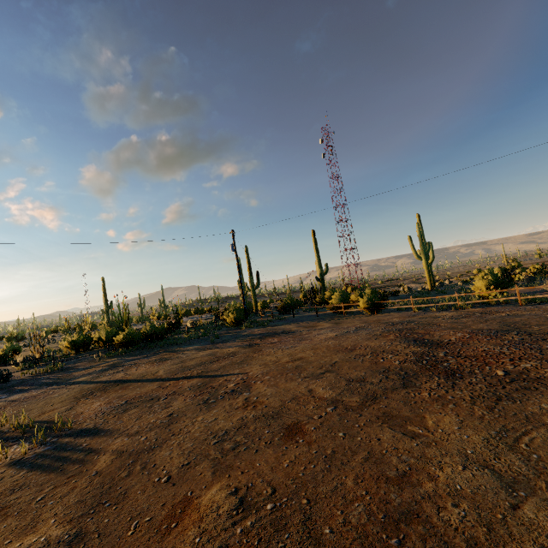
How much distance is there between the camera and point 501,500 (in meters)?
2.59

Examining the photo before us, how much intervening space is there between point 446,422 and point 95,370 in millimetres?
14430

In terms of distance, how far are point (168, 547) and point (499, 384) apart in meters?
5.59

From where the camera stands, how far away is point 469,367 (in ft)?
19.5

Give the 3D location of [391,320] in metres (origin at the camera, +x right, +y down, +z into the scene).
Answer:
(6.26, 2.48, 14.58)

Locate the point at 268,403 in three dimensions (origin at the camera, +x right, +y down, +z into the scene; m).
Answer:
(-0.12, 2.72, 5.75)

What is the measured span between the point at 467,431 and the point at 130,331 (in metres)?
19.0

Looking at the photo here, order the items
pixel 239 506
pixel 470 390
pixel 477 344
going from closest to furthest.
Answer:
pixel 239 506 < pixel 470 390 < pixel 477 344

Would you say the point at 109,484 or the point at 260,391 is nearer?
the point at 109,484

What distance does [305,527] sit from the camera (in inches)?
104

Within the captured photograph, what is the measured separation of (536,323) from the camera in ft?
28.4

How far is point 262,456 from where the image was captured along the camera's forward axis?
3941 millimetres

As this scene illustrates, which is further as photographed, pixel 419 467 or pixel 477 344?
pixel 477 344

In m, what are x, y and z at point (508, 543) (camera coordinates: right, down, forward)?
(1.89, 2.17, 2.21)

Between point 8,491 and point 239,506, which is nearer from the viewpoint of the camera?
point 239,506

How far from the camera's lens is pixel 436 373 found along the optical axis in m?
5.87

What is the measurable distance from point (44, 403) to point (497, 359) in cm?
1274

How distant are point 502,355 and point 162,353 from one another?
14.7 m

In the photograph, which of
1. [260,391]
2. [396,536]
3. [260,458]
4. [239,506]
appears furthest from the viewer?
[260,391]

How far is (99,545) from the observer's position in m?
2.89

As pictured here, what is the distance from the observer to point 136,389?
8.76 metres

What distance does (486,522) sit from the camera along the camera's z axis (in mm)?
2396

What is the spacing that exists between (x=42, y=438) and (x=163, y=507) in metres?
4.05
